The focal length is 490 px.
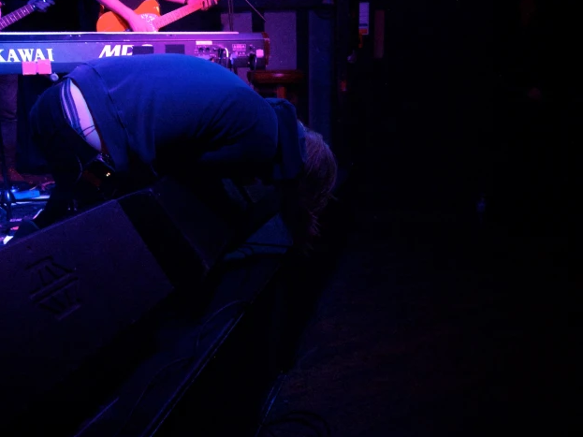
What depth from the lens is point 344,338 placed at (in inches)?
90.4

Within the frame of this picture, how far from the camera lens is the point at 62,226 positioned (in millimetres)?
934

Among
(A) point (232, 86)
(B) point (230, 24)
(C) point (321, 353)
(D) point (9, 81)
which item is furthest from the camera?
(D) point (9, 81)

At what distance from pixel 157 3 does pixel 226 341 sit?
10.5 feet

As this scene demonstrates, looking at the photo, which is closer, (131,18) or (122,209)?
(122,209)

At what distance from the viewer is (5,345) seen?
75 centimetres

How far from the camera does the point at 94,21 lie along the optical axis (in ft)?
14.1

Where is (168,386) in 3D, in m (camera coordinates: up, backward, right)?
(-0.35, -1.02, -0.25)

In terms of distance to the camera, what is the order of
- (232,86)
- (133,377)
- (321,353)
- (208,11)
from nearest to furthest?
1. (133,377)
2. (232,86)
3. (321,353)
4. (208,11)

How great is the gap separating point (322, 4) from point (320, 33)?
24 centimetres

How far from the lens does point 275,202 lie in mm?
2187

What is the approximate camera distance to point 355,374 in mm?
2014

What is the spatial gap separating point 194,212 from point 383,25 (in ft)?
10.8

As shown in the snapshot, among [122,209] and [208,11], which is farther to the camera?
[208,11]

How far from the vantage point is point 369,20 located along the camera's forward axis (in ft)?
13.6

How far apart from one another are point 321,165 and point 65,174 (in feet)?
3.04

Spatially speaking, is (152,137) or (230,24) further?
(230,24)

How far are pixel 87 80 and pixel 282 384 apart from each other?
52.3 inches

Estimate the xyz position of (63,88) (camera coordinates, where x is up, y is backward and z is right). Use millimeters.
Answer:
(354, -1332, -621)

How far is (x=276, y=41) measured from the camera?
447cm

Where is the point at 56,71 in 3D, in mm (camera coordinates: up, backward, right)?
(711, -2369, -1137)

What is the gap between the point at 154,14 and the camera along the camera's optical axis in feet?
12.0

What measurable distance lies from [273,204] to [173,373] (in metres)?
1.18
